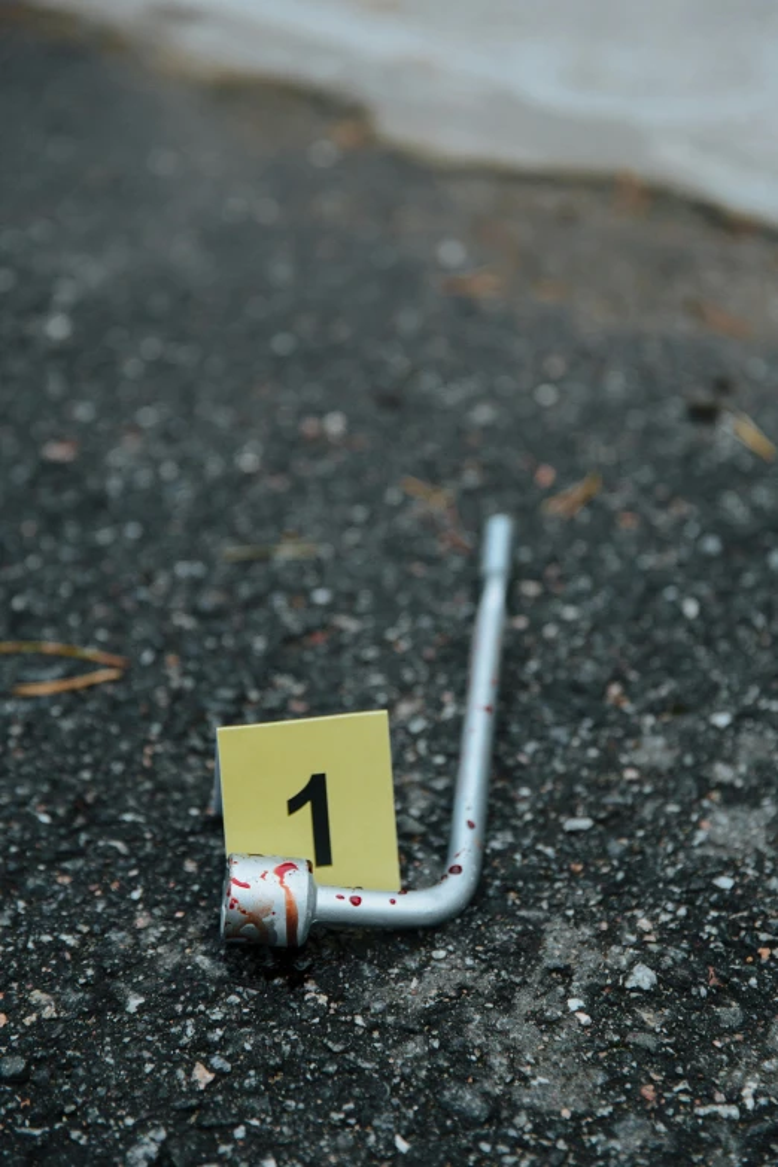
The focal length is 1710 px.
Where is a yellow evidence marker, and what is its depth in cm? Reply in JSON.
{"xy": [313, 795], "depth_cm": 65.8}
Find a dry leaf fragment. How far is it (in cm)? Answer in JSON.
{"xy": [66, 684], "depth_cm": 77.0}
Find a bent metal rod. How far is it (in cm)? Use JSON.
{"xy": [291, 881], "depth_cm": 62.6}
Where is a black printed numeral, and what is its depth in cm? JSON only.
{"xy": [316, 816], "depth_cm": 65.9}
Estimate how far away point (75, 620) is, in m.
0.81
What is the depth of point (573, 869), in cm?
68.8
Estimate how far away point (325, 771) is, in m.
0.66
